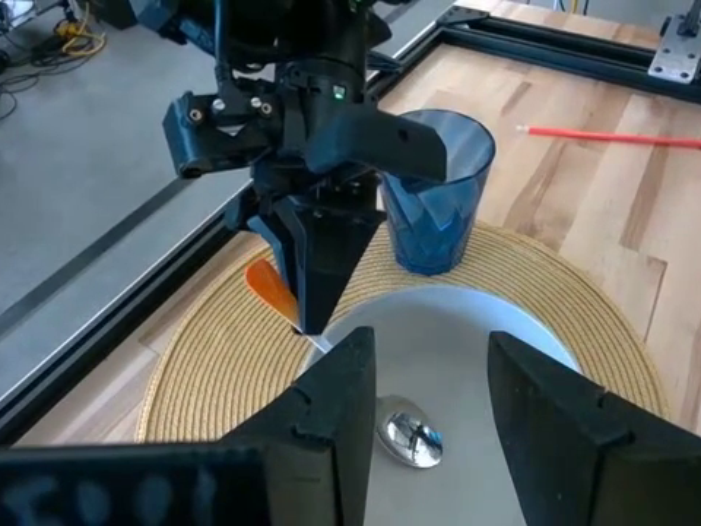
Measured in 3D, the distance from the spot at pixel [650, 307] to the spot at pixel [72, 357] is 0.457 m.
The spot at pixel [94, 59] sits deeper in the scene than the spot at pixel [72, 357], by 2.354 m.
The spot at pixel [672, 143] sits 0.490 m from the camera.
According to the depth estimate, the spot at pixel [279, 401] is 0.072 m from the camera.
